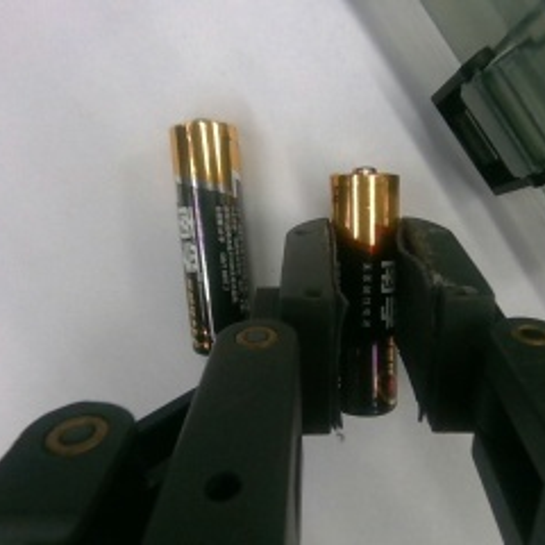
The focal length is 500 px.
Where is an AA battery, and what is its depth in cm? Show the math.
Location: (203, 139)
Edge pixels: (182, 239), (243, 233)
Size in the image = √((243 − 182)² + (239 − 233)²) = 61 px
Actual size ≈ 1.3 cm
Depth = focal length × actual size ÷ size in the image = 500 × 1.3 ÷ 61 = 10.7 cm
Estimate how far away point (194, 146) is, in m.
0.100
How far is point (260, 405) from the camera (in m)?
0.059
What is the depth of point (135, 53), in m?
0.109
